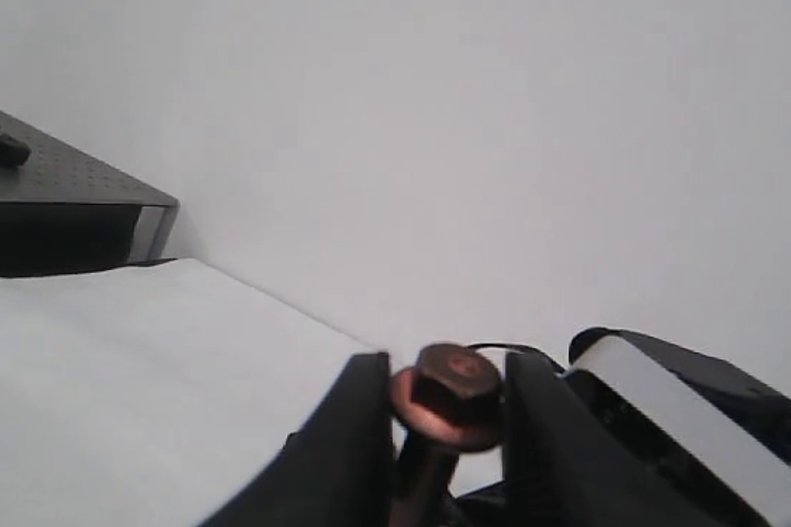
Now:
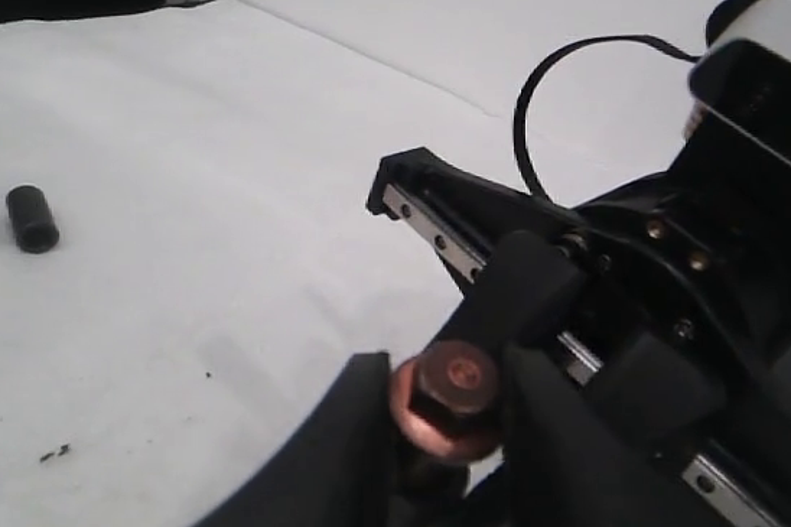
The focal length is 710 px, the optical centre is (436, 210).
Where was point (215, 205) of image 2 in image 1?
[133, 476]
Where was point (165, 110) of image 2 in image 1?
[102, 372]
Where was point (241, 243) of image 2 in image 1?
[151, 520]
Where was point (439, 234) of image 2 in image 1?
out of view
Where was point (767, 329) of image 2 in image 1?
moved
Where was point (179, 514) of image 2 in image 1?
out of view
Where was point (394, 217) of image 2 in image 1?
hidden
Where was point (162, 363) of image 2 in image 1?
out of view
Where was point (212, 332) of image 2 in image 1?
out of view
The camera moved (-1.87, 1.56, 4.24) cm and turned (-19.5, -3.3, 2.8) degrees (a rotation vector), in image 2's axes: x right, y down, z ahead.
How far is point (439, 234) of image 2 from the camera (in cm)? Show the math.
Same point in image 1: out of view, so can't triangulate
Estimated depth ≈ 20.2 cm
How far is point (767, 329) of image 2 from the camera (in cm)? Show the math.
Same point in image 1: it moved, so can't triangulate
Estimated depth ≈ 18.3 cm
